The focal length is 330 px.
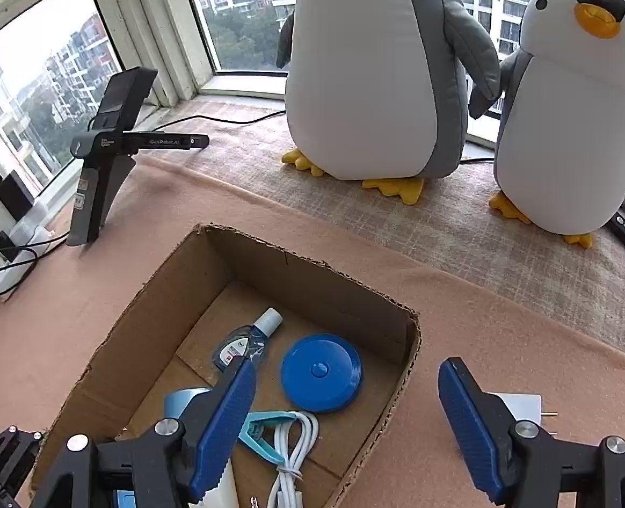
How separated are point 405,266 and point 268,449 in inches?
6.46

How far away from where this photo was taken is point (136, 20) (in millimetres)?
443

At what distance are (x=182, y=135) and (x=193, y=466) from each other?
393mm

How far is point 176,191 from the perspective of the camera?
361 millimetres

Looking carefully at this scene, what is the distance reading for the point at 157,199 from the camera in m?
0.359

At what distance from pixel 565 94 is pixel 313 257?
23.0 cm

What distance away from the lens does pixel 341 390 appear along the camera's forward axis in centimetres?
18.0

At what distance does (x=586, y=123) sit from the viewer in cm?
15.9

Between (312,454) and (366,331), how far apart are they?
83 mm

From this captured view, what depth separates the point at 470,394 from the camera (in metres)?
0.083

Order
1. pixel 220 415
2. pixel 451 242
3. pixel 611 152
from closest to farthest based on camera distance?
pixel 220 415
pixel 611 152
pixel 451 242

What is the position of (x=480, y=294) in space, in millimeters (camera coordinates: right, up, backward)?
(126, -30, -223)

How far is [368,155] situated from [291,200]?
8.4 cm

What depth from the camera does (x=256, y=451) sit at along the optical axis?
162 mm

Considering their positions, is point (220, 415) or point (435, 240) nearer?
point (220, 415)

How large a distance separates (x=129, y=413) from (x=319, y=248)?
202 millimetres

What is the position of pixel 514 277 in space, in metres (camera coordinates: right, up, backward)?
(0.160, -0.018, -0.228)

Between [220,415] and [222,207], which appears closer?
[220,415]

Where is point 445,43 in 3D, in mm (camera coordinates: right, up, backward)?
(95, 161, -197)

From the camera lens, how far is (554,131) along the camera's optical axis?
181mm

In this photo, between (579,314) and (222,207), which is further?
(222,207)

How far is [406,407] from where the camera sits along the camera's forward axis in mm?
183

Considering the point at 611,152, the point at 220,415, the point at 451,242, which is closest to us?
the point at 220,415
